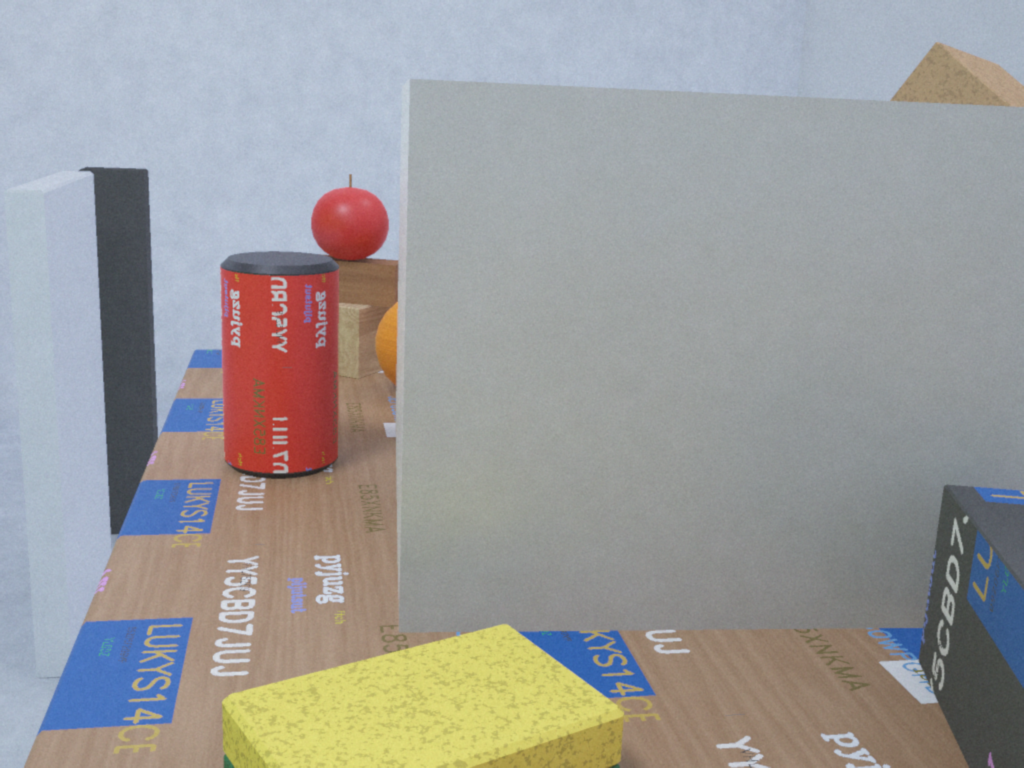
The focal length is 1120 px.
Taking depth into account, what's the distance between point 588,281 and the can seen at 280,362? Answer in a sentence.
The distance of point 588,281 from the can seen at 280,362 is about 9.6 inches.
Taking depth into account, what's the distance between point 693,409 and point 107,124? Answer in a sentence.
The distance of point 693,409 from point 107,124 is about 111.0 inches.
Taking depth into account, what's the distance between point 849,365 and point 479,656? Answer in a sentence.
The distance of point 849,365 from point 479,656 is about 7.5 inches.
Taking depth into account, what's the distance between point 290,701 and point 917,330? Answer in a sentence.
The distance of point 290,701 from point 917,330 is about 11.1 inches.
How far does the camera sit from the can seen at 280,362? Answer in a sentence.
The can seen at 280,362 is at a depth of 24.2 inches.
Estimate the extra distance from the camera to point 917,330 compared with point 479,656. Answer in a sentence.
Seen from the camera, point 917,330 lies further off than point 479,656 by about 2.5 inches.
